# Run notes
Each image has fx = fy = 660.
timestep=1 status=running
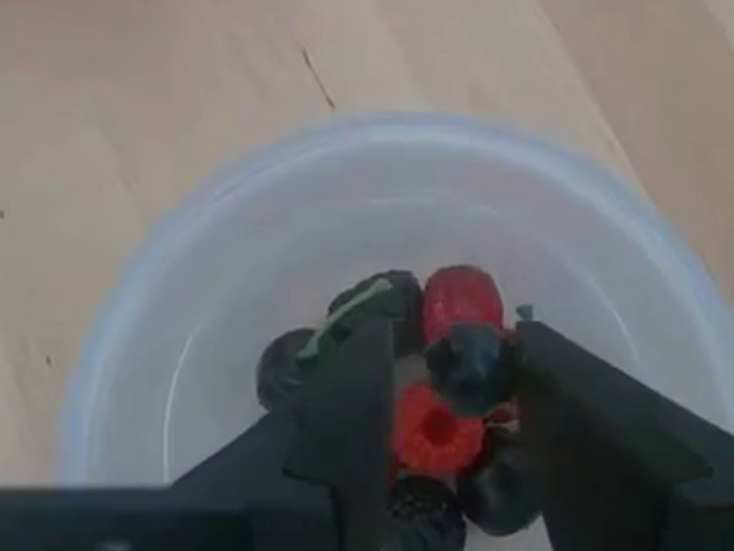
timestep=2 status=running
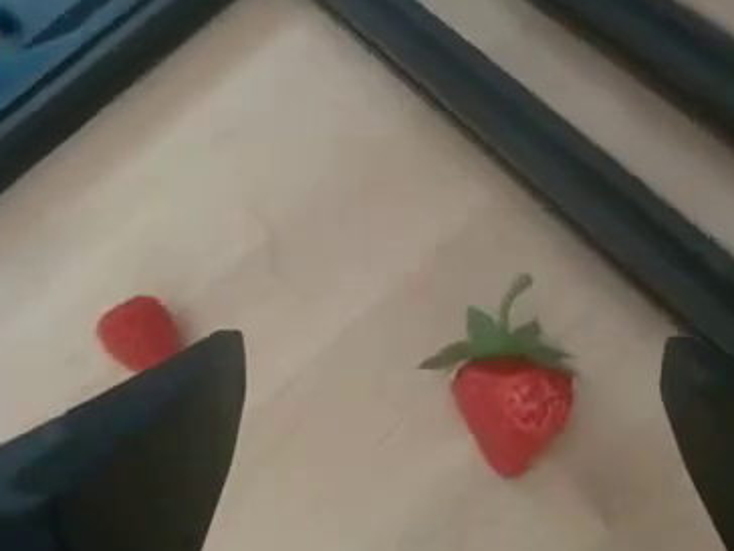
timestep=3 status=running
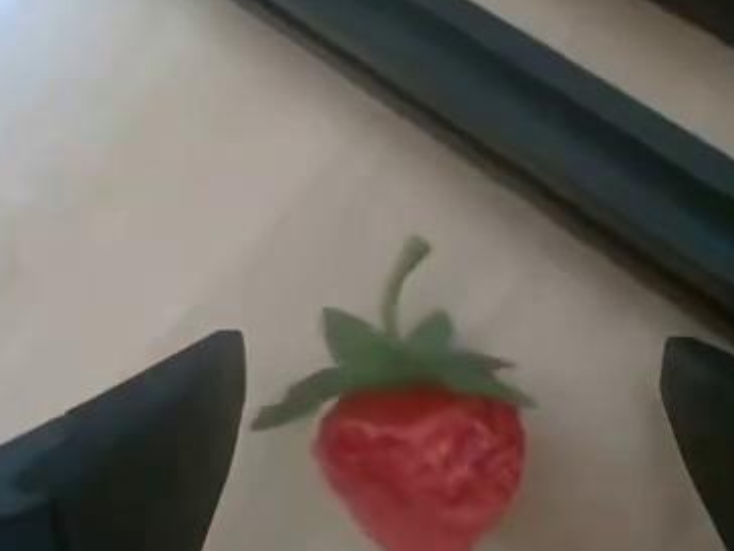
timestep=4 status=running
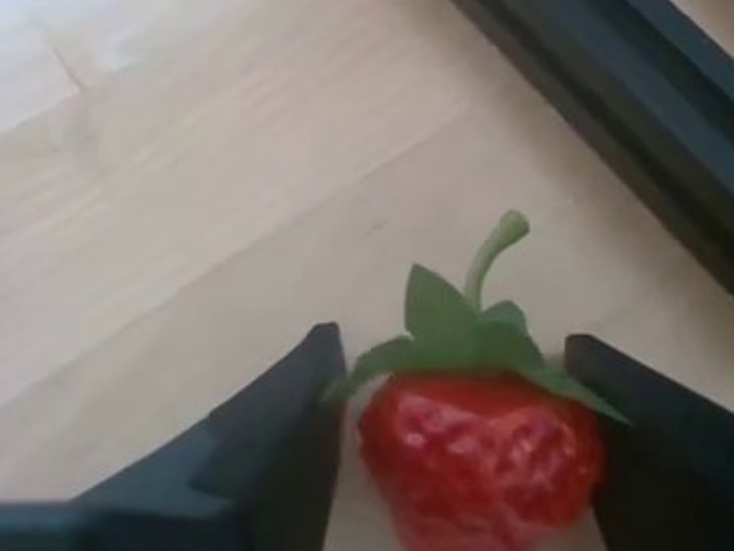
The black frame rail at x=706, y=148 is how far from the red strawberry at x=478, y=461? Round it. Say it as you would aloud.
seven centimetres
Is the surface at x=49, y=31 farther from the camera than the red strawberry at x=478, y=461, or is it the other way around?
the surface at x=49, y=31
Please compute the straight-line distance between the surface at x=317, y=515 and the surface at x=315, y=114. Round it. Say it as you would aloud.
eight centimetres
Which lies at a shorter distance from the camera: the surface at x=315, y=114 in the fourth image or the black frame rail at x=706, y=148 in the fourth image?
the black frame rail at x=706, y=148 in the fourth image
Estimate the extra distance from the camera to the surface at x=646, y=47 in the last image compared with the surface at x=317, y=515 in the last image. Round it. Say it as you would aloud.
four centimetres
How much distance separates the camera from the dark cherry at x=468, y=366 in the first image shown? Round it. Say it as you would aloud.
nine centimetres
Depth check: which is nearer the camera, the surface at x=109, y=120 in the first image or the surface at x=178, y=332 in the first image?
the surface at x=178, y=332 in the first image
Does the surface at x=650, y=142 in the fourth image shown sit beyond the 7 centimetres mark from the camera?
yes
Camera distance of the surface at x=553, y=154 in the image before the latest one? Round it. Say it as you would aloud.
twelve centimetres
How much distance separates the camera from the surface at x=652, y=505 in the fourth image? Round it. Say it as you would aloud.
seven centimetres
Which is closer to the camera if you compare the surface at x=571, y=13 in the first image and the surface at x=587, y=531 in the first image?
the surface at x=587, y=531 in the first image
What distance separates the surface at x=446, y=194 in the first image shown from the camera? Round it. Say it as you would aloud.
twelve centimetres
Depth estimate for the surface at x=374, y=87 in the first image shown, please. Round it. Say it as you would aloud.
twenty centimetres
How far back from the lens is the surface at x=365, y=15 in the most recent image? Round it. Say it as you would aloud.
fourteen centimetres
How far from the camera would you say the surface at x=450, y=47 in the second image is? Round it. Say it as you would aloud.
twenty-three centimetres
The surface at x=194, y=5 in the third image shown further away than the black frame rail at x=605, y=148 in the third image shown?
yes
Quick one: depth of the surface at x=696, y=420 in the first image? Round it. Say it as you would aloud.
seven centimetres
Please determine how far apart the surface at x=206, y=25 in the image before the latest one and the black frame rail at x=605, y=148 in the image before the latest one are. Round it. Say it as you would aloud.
ten centimetres
